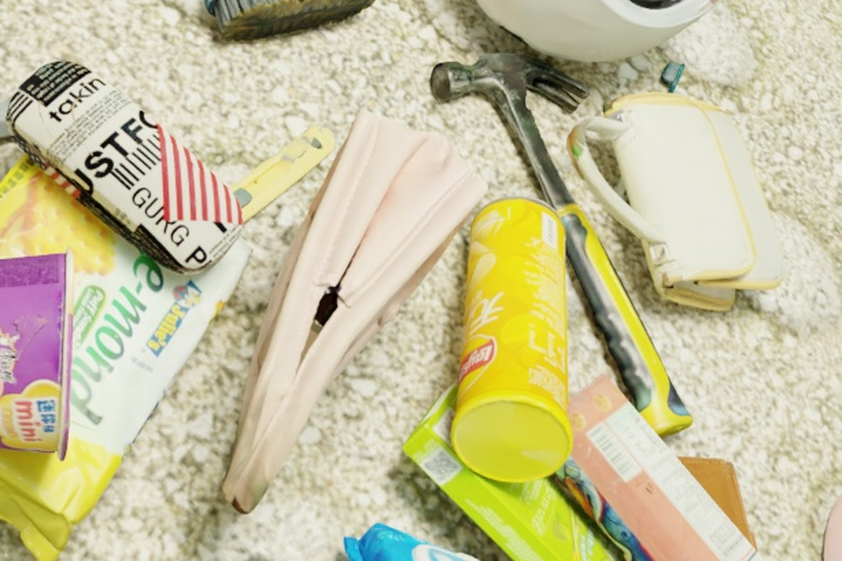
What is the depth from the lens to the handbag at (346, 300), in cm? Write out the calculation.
Edge pixels: (461, 157), (222, 490)
True span parallel to the image plane ≈ 24.6 cm
Apparent span = √((461 - 222)² + (490 - 157)²) = 410 px
Focal length ≈ 1260 px
Distance from the camera = focal length × true span / apparent span = 1260 × 24.6 / 410 = 75.6 cm
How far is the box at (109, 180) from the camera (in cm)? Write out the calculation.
Edge pixels: (24, 81), (224, 255)
True span parallel to the image plane ≈ 16.0 cm
Apparent span = √((224 - 24)² + (255 - 81)²) = 265 px
Distance from the camera = focal length × true span / apparent span = 1260 × 16.0 / 265 = 76.1 cm
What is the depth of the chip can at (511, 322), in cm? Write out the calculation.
Edge pixels: (511, 198), (511, 482)
True span parallel to the image plane ≈ 18.7 cm
Apparent span = 482 - 198 = 284 px
Distance from the camera = focal length × true span / apparent span = 1260 × 18.7 / 284 = 83.0 cm
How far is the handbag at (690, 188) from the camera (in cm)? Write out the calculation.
Edge pixels: (624, 95), (730, 308)
True span parallel to the image plane ≈ 18.1 cm
Apparent span = √((730 - 624)² + (308 - 95)²) = 238 px
Distance from the camera = focal length × true span / apparent span = 1260 × 18.1 / 238 = 95.8 cm
